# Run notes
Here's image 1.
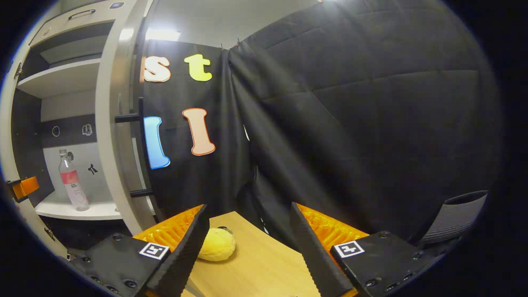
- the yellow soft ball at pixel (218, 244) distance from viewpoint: 0.52 metres.
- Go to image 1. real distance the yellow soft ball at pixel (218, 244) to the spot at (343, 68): 0.94 metres.
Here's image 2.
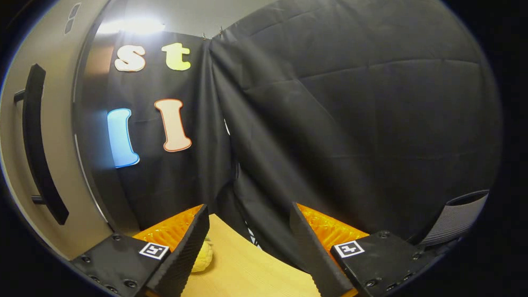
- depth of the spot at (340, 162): 0.61 metres.
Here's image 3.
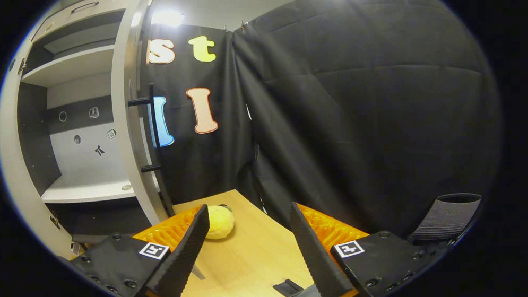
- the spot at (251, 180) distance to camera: 1.19 metres.
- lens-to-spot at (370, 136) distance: 0.62 metres.
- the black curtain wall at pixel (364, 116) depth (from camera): 0.61 metres.
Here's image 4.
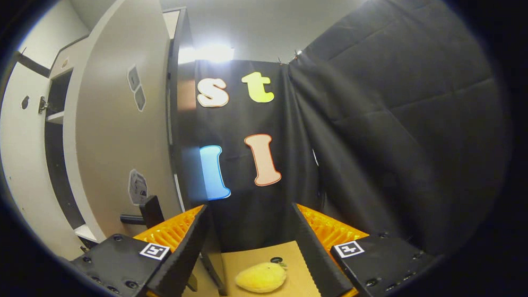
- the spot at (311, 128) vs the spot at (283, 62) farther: The spot at (283, 62).
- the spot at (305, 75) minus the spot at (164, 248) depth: 0.89 metres.
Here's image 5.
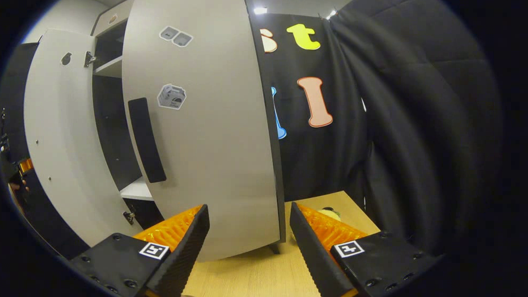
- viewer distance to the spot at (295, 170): 0.89 metres.
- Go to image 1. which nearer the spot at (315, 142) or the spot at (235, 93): The spot at (315, 142).
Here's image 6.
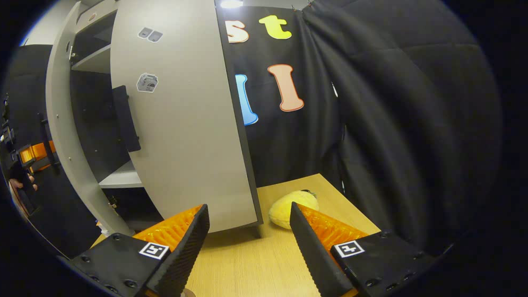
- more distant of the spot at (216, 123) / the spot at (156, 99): The spot at (216, 123).
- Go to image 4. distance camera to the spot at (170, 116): 0.28 metres.
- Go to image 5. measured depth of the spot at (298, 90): 0.83 metres.
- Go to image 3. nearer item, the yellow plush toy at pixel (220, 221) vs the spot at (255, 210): The yellow plush toy at pixel (220, 221).
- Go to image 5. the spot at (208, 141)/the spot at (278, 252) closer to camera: The spot at (208, 141).
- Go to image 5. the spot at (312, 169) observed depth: 0.92 metres.
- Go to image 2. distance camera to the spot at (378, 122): 0.49 metres.
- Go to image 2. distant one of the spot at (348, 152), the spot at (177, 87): The spot at (177, 87).
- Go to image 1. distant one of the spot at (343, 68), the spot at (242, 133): The spot at (242, 133).
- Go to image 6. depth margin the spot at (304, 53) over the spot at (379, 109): 0.24 metres.
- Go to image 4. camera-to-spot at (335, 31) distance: 0.62 metres.
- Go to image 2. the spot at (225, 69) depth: 0.89 metres.
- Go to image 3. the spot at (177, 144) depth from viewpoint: 0.82 metres.
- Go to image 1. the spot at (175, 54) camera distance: 0.83 metres.
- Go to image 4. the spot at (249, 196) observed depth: 0.83 metres.
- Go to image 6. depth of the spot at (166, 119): 0.28 metres.
